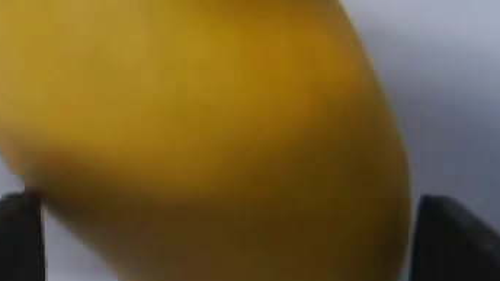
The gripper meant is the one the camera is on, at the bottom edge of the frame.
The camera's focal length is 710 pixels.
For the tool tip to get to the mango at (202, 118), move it 0.4cm left, 3.3cm up and 1.0cm back.
